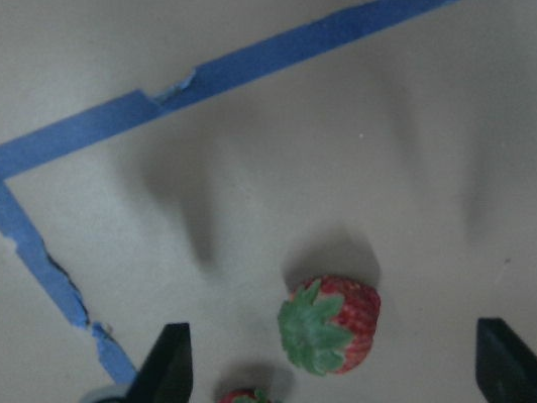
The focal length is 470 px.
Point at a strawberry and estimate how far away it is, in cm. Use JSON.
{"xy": [328, 317], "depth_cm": 14.7}
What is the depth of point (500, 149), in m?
0.161
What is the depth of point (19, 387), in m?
0.169
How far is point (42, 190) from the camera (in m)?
0.141
